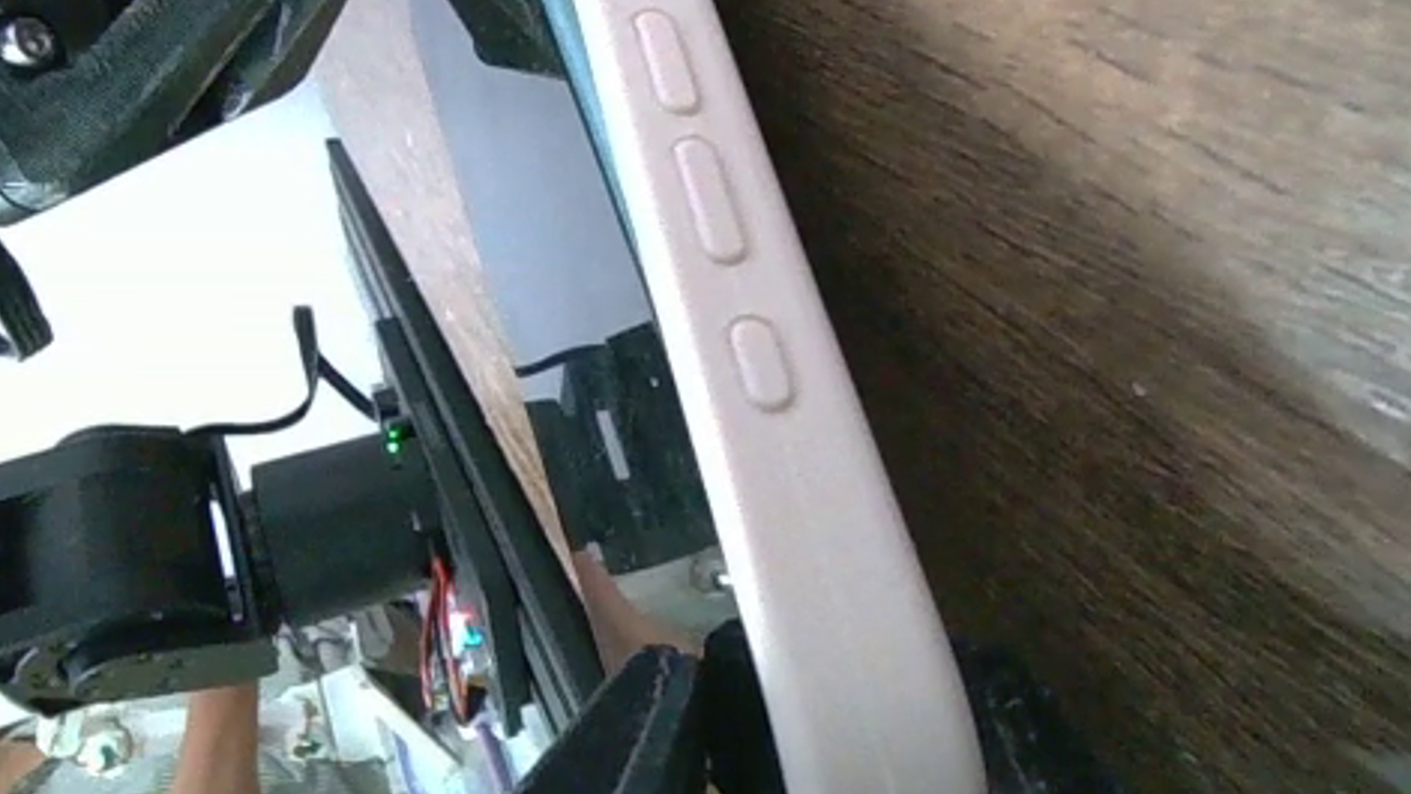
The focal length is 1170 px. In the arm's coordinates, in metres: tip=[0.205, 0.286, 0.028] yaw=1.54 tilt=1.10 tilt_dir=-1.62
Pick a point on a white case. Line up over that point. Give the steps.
White case: at (723, 262)
Spot straight below the gripper: (990, 651)
Gap right in the picture ≈ -0.007 m
Gap up in the picture ≈ 0.038 m
Picture right, in the arm's axes = (cos(yaw), sin(yaw)) = (cos(1.54), sin(1.54)) = (0.031, 1.000)
Picture up, in the arm's axes = (-sin(yaw), cos(yaw)) = (-1.000, 0.031)
Move = gap right × picture right + gap up × picture up = -0.007 × (0.031, 1.000) + 0.038 × (-1.000, 0.031) = (-0.038, -0.006) m
New position = tip + move = (0.205, 0.286) + (-0.038, -0.006) = (0.167, 0.280) m
Length of the move = √((-0.038)² + (-0.006)²) = 0.038 m
Lined up already (within 0.02 m)? 0.038 ≥ 0.02, so no
